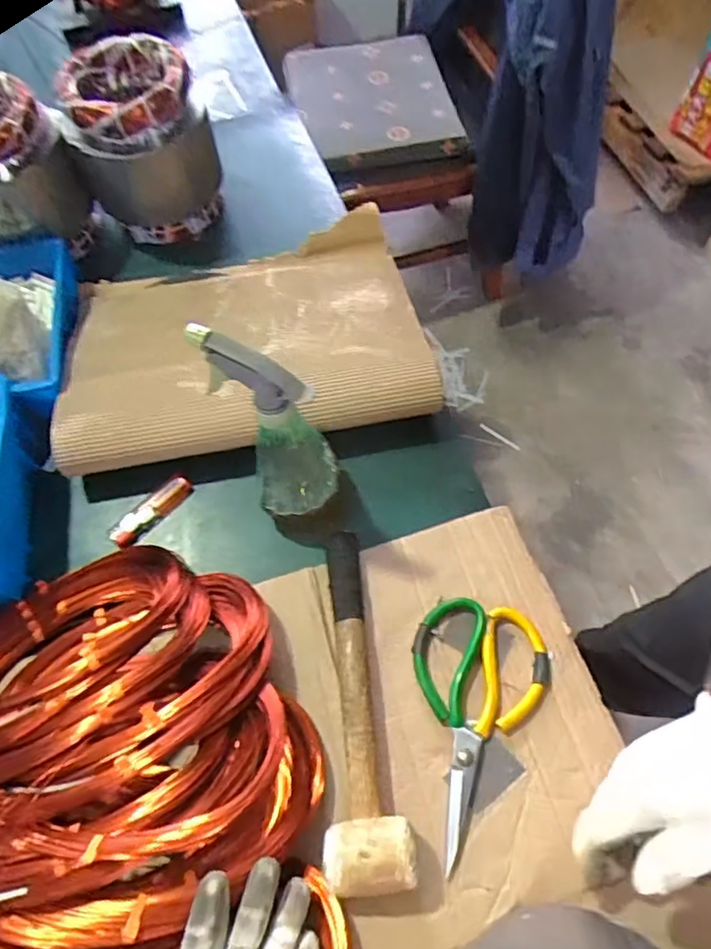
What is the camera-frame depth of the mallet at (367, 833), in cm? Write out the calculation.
Opposite edges: (351, 533), (372, 897)
Physical size parallel to the image plane ≈ 27.5 cm
Size in the image = √((372 − 351)² + (897 − 533)²) = 365 px
Focal length ≈ 600 px
Depth = focal length × physical size / size in the image = 600 × 27.5 / 365 = 45.2 cm
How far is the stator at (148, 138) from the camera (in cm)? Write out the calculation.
Opposite edges: (101, 39), (185, 239)
Physical size parallel to the image plane ≈ 23.6 cm
Size in the image = √((185 − 101)² + (239 − 39)²) = 217 px
Depth = focal length × physical size / size in the image = 600 × 23.6 / 217 = 65.3 cm
